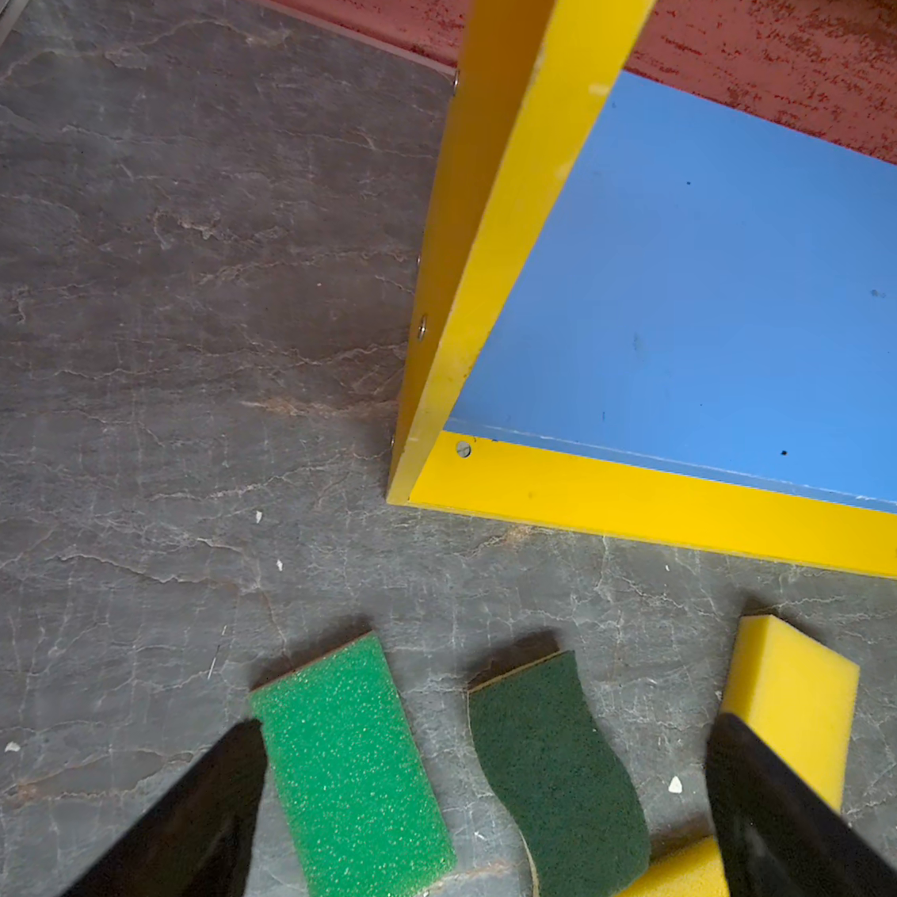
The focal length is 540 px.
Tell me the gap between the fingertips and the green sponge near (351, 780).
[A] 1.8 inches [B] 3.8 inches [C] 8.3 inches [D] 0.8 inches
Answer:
[C] 8.3 inches
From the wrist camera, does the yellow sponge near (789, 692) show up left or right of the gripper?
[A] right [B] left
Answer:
[A] right
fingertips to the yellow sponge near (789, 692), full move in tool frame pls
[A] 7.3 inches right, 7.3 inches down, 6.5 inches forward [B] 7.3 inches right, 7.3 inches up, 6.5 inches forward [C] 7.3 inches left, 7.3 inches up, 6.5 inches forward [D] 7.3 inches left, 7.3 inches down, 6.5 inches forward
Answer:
[A] 7.3 inches right, 7.3 inches down, 6.5 inches forward
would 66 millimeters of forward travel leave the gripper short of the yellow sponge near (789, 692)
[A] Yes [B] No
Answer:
[A] Yes
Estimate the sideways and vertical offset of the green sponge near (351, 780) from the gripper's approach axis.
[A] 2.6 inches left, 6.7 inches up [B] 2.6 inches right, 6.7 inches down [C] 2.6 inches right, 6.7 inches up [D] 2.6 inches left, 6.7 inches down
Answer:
[D] 2.6 inches left, 6.7 inches down
